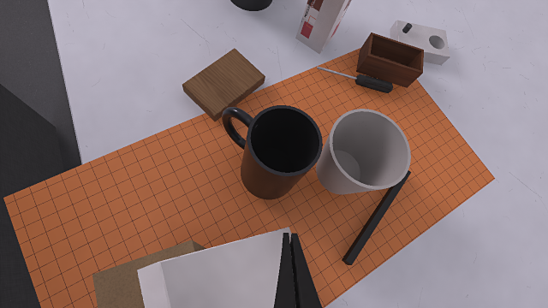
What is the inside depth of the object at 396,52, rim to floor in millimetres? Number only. 32
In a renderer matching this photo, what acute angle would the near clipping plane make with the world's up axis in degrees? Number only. 68
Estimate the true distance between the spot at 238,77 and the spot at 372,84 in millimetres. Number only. 183
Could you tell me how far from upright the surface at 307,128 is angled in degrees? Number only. 0
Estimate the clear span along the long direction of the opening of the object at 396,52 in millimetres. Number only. 72
